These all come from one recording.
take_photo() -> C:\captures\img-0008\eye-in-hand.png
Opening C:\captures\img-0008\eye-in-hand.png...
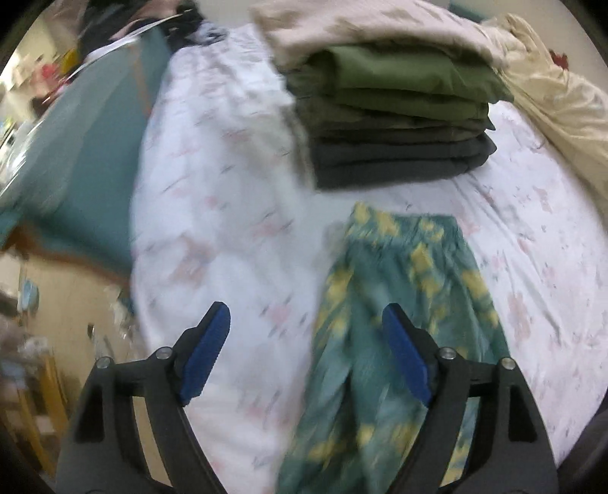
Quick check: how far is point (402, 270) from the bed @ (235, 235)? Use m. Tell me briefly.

I get 0.185 metres.

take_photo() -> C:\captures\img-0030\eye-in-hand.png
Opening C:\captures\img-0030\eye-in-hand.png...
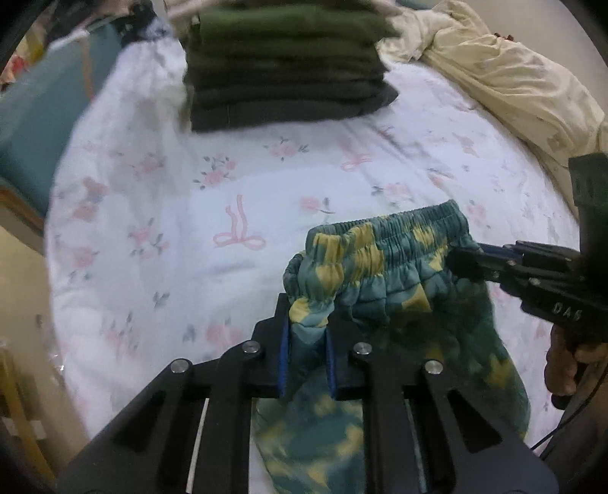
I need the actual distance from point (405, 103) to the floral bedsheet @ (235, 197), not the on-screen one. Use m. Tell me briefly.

That's roughly 0.348 metres.

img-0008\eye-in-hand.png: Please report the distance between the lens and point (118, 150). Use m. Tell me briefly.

Depth: 0.236 metres.

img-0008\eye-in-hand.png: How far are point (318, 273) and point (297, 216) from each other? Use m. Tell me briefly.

Somewhere around 0.070 metres.

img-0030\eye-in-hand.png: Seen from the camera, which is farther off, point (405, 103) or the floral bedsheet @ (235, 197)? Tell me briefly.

Looks like point (405, 103).

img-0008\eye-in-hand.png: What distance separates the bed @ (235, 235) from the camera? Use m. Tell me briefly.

Depth: 0.263 metres.

